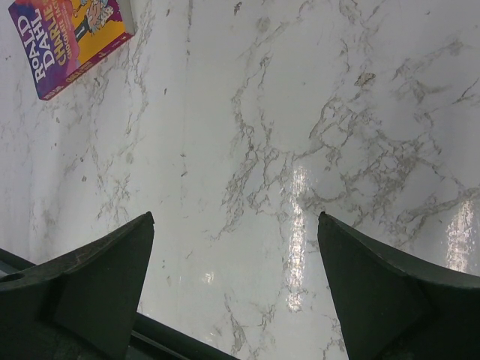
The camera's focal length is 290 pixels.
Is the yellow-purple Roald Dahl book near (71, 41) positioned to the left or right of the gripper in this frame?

My answer: left.

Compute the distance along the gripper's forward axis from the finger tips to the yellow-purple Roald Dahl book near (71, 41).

About 11.1 in along the axis.

